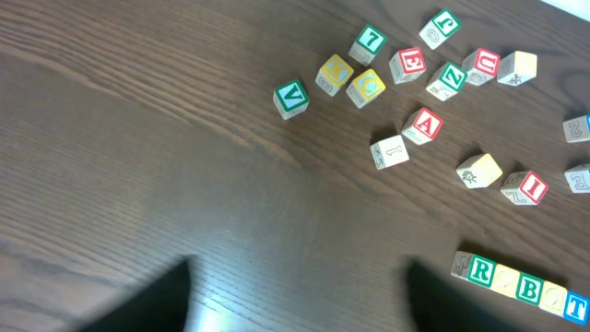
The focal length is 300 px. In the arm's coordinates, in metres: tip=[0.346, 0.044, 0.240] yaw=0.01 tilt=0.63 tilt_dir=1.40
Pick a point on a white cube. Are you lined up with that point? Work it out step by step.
White cube: at (388, 150)
Where the gripper would land if it went straight down: (266, 231)
Offset right in the image ≈ 0.132 m
Offset up in the image ≈ 0.091 m
Image right, in the arm's axes = (cos(yaw), sin(yaw)) = (cos(0.01), sin(0.01)) = (1.000, 0.010)
Image up, in the arm's axes = (-sin(yaw), cos(yaw)) = (-0.010, 1.000)
Move = offset right · image right + offset up · image up = 0.132 · (1.000, 0.010) + 0.091 · (-0.010, 1.000) = (0.131, 0.092) m
Target = tip + move = (0.346, 0.044) + (0.131, 0.092) = (0.477, 0.136) m
Length of the move = √(0.131² + 0.092²) = 0.160 m
Lined up (within 0.02 m)? 0.160 ≥ 0.02, so no
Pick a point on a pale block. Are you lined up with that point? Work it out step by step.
Pale block: at (477, 171)
Where the gripper would land if it went straight down: (266, 231)
Offset right in the image ≈ 0.242 m
Offset up in the image ≈ 0.071 m
Image right, in the arm's axes = (cos(yaw), sin(yaw)) = (cos(0.01), sin(0.01)) = (1.000, 0.010)
Image up, in the arm's axes = (-sin(yaw), cos(yaw)) = (-0.010, 1.000)
Move = offset right · image right + offset up · image up = 0.242 · (1.000, 0.010) + 0.071 · (-0.010, 1.000) = (0.241, 0.073) m
Target = tip + move = (0.346, 0.044) + (0.241, 0.073) = (0.587, 0.117) m
Length of the move = √(0.241² + 0.073²) = 0.252 m
Lined up (within 0.02 m)? 0.252 ≥ 0.02, so no
